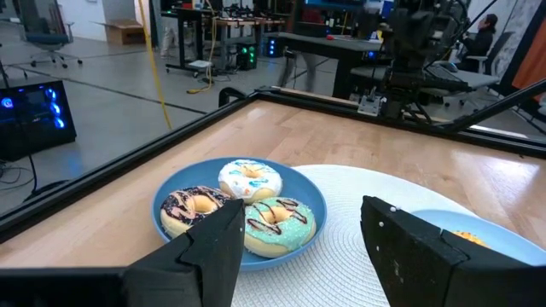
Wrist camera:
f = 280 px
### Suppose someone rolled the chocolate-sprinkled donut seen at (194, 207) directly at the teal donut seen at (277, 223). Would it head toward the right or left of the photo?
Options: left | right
right

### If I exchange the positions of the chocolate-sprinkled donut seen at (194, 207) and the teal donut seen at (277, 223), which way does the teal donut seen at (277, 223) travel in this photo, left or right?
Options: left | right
left

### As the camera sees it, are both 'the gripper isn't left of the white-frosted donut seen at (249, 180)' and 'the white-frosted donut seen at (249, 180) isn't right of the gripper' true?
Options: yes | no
yes

